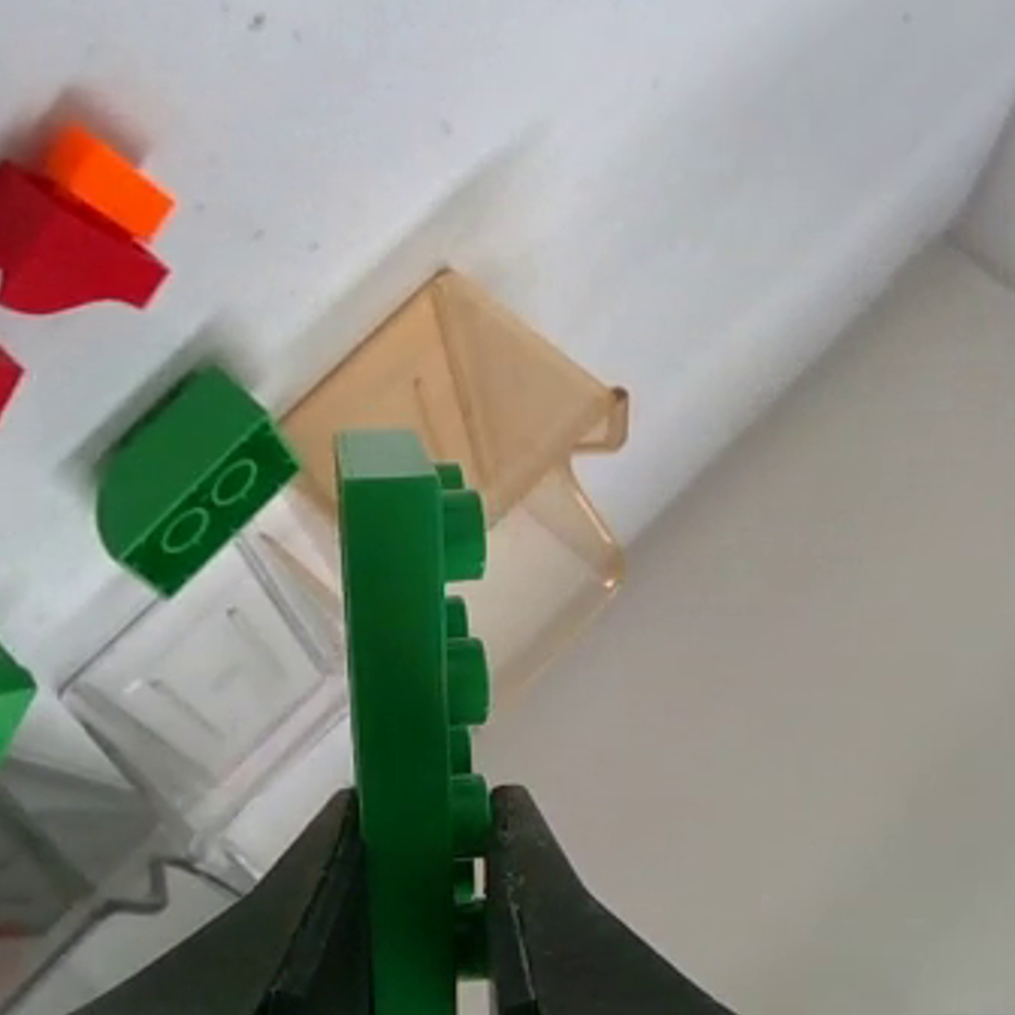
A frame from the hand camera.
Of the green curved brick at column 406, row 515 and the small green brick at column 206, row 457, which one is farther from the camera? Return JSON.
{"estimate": "small green brick"}
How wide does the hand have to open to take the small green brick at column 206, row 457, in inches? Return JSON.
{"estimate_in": 1.8}
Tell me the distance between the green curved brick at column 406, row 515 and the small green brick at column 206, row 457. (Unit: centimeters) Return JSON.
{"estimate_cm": 16.1}
